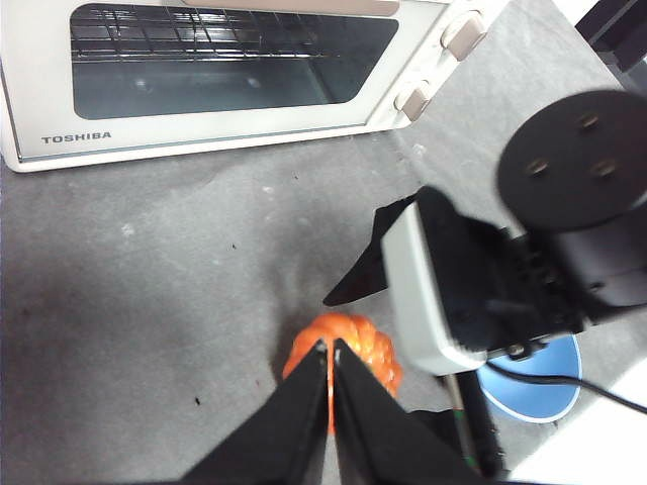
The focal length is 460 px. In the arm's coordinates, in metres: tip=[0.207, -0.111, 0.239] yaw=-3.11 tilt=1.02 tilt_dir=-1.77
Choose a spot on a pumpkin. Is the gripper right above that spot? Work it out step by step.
Pumpkin: pixel (360, 343)
Going straight down, the gripper lands at: (210, 479)
Gap right in the picture ≈ 0.082 m
Gap up in the picture ≈ 0.080 m
Picture right, in the arm's axes = (cos(yaw), sin(yaw)) = (cos(-3.11), sin(-3.11)) = (-1.000, -0.032)
Picture up, in the arm's axes = (-sin(yaw), cos(yaw)) = (0.032, -1.000)
Move = gap right · picture right + gap up · picture up = 0.082 · (-1.000, -0.032) + 0.080 · (0.032, -1.000) = (-0.079, -0.083) m
New position = tip + move = (0.207, -0.111) + (-0.079, -0.083) = (0.128, -0.194) m
Distance to move = √((-0.079)² + (-0.083)²) = 0.115 m
Lined up (within 0.02 m)? 0.115 ≥ 0.02, so no
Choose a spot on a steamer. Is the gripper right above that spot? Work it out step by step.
Steamer: pixel (202, 128)
Going straight down, the gripper lands at: (210, 479)
Gap right in the picture ≈ -0.052 m
Gap up in the picture ≈ 0.232 m
Picture right, in the arm's axes = (cos(yaw), sin(yaw)) = (cos(-3.11), sin(-3.11)) = (-1.000, -0.032)
Picture up, in the arm's axes = (-sin(yaw), cos(yaw)) = (0.032, -1.000)
Move = gap right · picture right + gap up · picture up = -0.052 · (-1.000, -0.032) + 0.232 · (0.032, -1.000) = (0.059, -0.230) m
New position = tip + move = (0.207, -0.111) + (0.059, -0.230) = (0.266, -0.341) m
Distance to move = √(0.059² + (-0.230)²) = 0.237 m
Lined up (within 0.02 m)? 0.237 ≥ 0.02, so no
